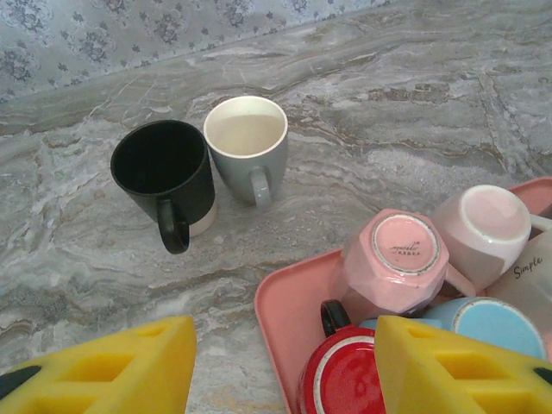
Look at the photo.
Calculate the gripper-frame translation, excluding approach, that aligns the gripper with the red mug located at (340, 379).
A: left by 1.4 in, up by 4.8 in B: right by 1.4 in, down by 4.8 in C: left by 1.4 in, down by 4.8 in D: right by 1.4 in, up by 4.8 in
Answer: B
For alignment with the light blue mug located at (486, 319), would you move the gripper left or right?
A: right B: left
Answer: A
In this picture, how far from the camera is the black mug located at (159, 163)?
A: 33.8 in B: 21.5 in C: 13.7 in
Answer: C
Is the black mug located at (159, 163) left or right of the robot hand?
A: left B: right
Answer: A
